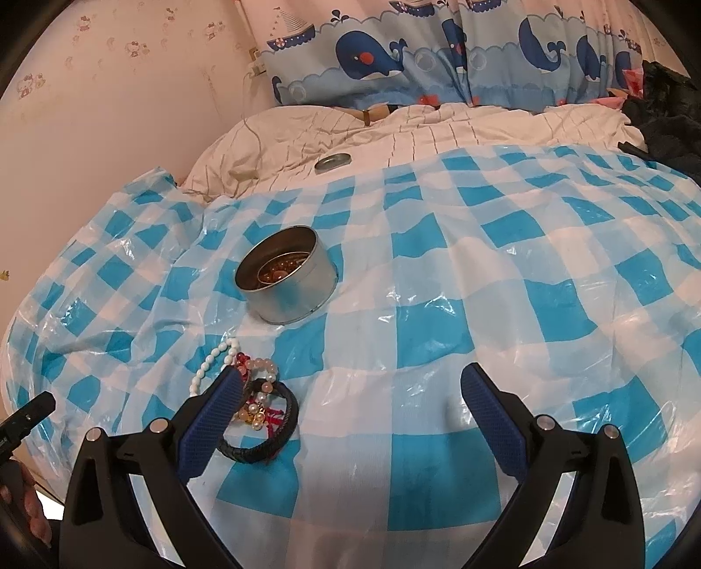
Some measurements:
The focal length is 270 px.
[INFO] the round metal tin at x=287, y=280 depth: 23 cm.
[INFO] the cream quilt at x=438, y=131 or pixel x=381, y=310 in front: Pixel x=381, y=310.
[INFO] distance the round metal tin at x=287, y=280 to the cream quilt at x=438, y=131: 64 cm.
